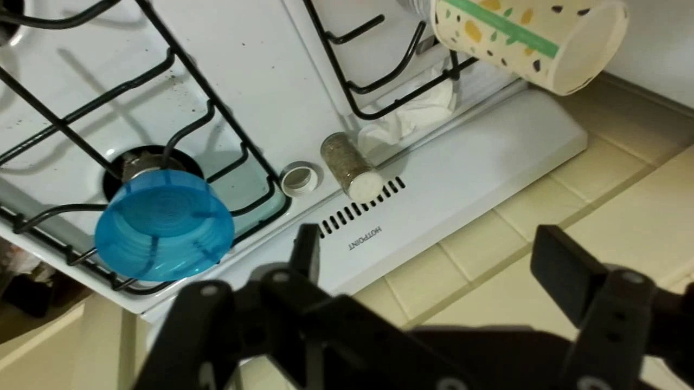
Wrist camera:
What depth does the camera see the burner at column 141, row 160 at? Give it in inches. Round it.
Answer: Around 17 inches
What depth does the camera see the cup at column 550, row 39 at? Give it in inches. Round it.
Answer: Around 10 inches
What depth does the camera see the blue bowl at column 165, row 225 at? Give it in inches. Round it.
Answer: Around 17 inches
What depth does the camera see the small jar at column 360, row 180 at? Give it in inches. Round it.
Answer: Around 16 inches
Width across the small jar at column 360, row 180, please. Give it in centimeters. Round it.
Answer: Around 4 centimeters
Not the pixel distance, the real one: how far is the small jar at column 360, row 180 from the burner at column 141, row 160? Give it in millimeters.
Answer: Around 238 millimeters
